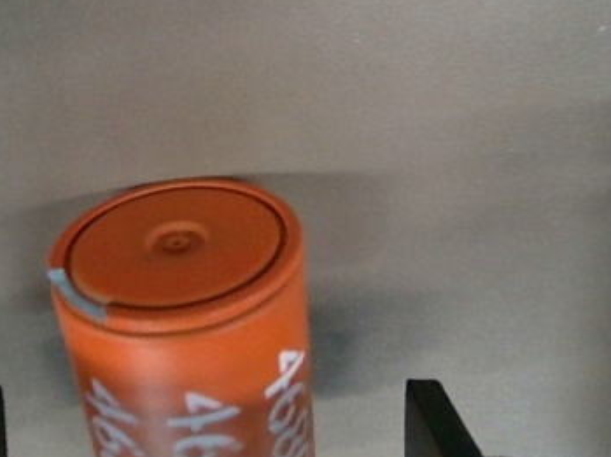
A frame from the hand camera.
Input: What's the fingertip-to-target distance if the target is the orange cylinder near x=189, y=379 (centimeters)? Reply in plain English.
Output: That's about 6.2 centimeters.
